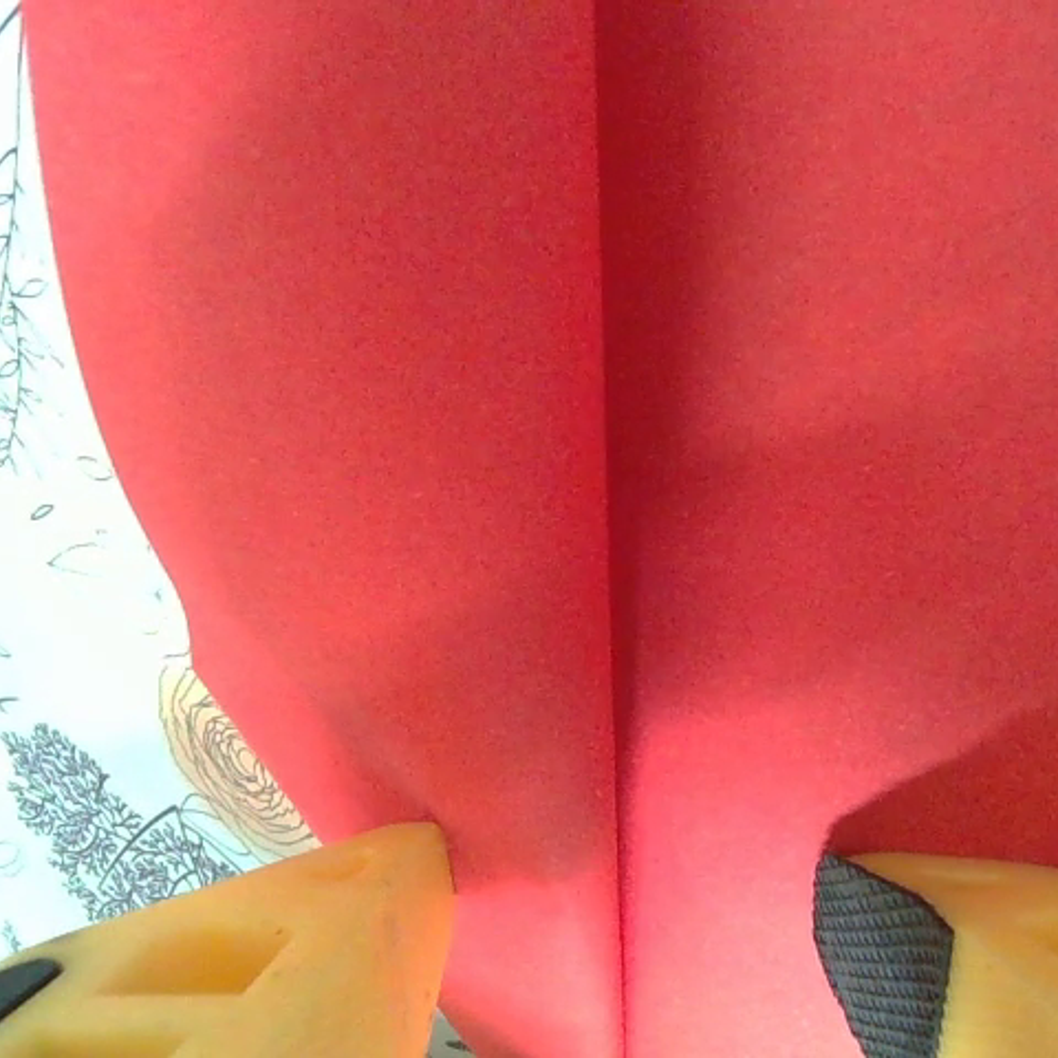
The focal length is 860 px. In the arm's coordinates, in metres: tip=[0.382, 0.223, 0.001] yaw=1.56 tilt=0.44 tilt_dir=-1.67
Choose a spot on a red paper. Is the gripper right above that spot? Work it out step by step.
Red paper: pixel (900, 549)
Going straight down, the gripper lands at: (669, 856)
Gap right in the image ≈ 0.022 m
Gap up in the image ≈ 0.042 m
Image right, in the arm's axes = (cos(yaw), sin(yaw)) = (cos(1.56), sin(1.56)) = (0.011, 1.000)
Image up, in the arm's axes = (-sin(yaw), cos(yaw)) = (-1.000, 0.011)
Move = gap right × image right + gap up × image up = 0.022 × (0.011, 1.000) + 0.042 × (-1.000, 0.011) = (-0.042, 0.022) m
Target = tip + move = (0.382, 0.223) + (-0.042, 0.022) = (0.340, 0.245) m
Length of the move = √((-0.042)² + 0.022²) = 0.047 m
Lined up (within 0.02 m)? 0.047 ≥ 0.02, so no
